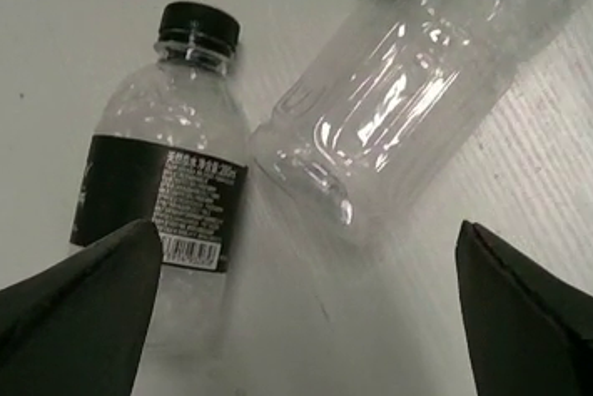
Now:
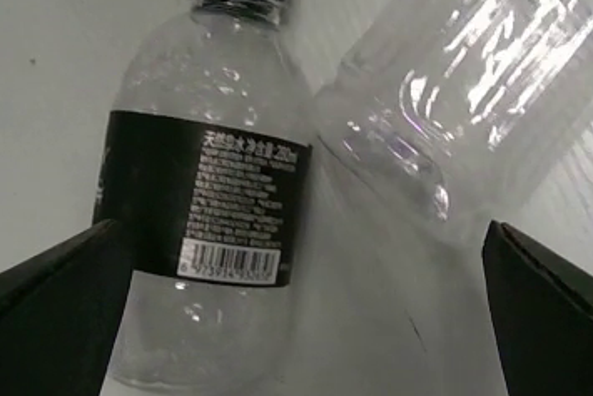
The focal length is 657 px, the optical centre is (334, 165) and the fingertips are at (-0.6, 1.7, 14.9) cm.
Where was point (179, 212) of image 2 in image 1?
[145, 211]
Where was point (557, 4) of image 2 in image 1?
[425, 70]
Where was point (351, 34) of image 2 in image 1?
[281, 84]
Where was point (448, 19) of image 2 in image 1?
[350, 78]
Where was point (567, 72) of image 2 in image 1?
[431, 118]
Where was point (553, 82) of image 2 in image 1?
[422, 124]
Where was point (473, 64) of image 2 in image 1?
[365, 111]
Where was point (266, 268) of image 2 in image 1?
[209, 256]
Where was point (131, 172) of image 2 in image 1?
[108, 180]
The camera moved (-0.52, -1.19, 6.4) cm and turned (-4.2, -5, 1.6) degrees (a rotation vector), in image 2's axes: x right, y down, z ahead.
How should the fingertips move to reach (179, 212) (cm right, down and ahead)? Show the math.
Match in image 1: (145, 211)
Lens distortion: small
With the camera's turn undone = (145, 211) rotated by (4.2, 5, -1.6) degrees = (207, 167)
Disparity in y = 167 - 212 = -45 px
Pixels from centre = 167 - 165 = 2 px
Depth = (focal length * move down - pixels from centre * move ahead) / disparity = (657 * (-1.19) - 2 * 6.4) / (-45) = (-781.83 - 12.8) / (-45) = -794.63 / (-45) = 17.7 cm
Right of the camera = (x - centre x) * depth / focal length = (179 - 334) * 17.7 / 657 = -4.2 cm
Down from the camera = (y - centre y) * depth / focal length = (212 - 165) * 17.7 / 657 = 1.3 cm
Offset = (right, down, depth) - fingertips = (-4.2, 1.3, 17.7) - (-0.6, 1.7, 14.9) = (-3.6, -0.4, 2.8) cm
Between the fingers? no
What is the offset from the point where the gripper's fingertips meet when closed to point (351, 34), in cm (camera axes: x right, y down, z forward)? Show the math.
Match in image 1: (281, 84)
Lens distortion: small
With the camera's turn undone = (281, 84) rotated by (4.2, 5, -1.6) degrees = (335, 36)
Disparity in x = 335 - 351 = -16 px
Pixels from centre = 335 - 334 = 1 px
Depth = (focal length * move right - pixels from centre * move ahead) / disparity = (657 * (-0.52) - 1 * 6.4) / (-16) = (-341.64 - 6.4) / (-16) = -348.04 / (-16) = 21.8 cm
Right of the camera = (x - centre x) * depth / focal length = (351 - 334) * 21.8 / 657 = 0.6 cm
Down from the camera = (y - centre y) * depth / focal length = (34 - 165) * 21.8 / 657 = -4.3 cm
Offset = (right, down, depth) - fingertips = (0.6, -4.3, 21.8) - (-0.6, 1.7, 14.9) = (1.2, -6.0, 6.9) cm
Between the fingers? no
